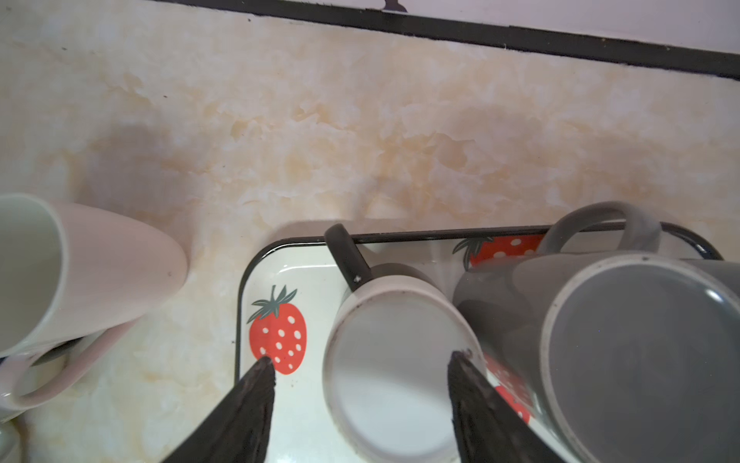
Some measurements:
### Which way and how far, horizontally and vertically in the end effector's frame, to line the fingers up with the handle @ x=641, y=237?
5.2 inches right / 1.1 inches up

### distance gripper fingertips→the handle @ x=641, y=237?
5.5 inches

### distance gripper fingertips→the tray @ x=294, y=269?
5.4 inches

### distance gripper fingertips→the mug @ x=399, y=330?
1.0 inches

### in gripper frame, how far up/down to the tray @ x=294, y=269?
1.8 inches down

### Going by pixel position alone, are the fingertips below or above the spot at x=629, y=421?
above

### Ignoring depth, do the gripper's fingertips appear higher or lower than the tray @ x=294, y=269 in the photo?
lower

